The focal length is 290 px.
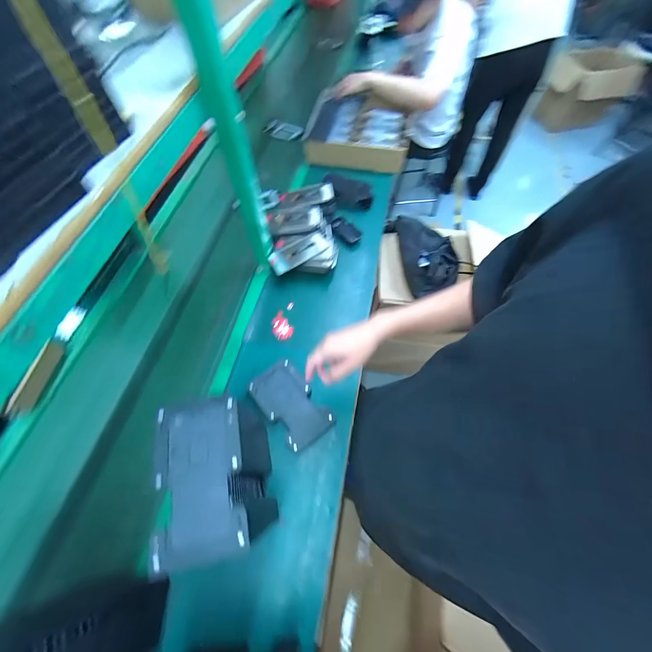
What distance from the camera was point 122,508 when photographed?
1.924 ft

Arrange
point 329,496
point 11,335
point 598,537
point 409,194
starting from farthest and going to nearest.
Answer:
point 409,194 > point 329,496 > point 11,335 > point 598,537

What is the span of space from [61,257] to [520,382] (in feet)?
1.540

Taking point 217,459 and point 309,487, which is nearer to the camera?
point 217,459

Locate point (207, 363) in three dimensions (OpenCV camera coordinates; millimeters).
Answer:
(-354, 111, 867)

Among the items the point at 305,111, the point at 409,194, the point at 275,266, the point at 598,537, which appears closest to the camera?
the point at 598,537

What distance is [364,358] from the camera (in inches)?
17.94

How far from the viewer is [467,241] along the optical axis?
3.224 feet

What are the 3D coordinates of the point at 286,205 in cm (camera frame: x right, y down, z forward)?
(-11.8, -36.2, 86.9)

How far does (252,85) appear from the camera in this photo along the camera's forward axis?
125.9cm

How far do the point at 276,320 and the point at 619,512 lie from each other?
68.5 centimetres

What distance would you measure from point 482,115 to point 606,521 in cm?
225.0

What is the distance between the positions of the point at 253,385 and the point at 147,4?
779 millimetres

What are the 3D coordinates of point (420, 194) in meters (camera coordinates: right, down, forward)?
(0.719, -0.997, 2.197)

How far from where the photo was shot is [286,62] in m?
1.319

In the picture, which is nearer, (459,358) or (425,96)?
(459,358)

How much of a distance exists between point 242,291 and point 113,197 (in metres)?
0.569

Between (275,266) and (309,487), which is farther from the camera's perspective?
(275,266)

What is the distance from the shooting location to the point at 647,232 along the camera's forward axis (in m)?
0.200

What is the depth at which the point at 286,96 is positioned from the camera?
1459 mm

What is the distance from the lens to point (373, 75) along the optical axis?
107.9 centimetres

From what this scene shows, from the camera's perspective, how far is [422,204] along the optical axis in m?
2.031

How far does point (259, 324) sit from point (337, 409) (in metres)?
0.302
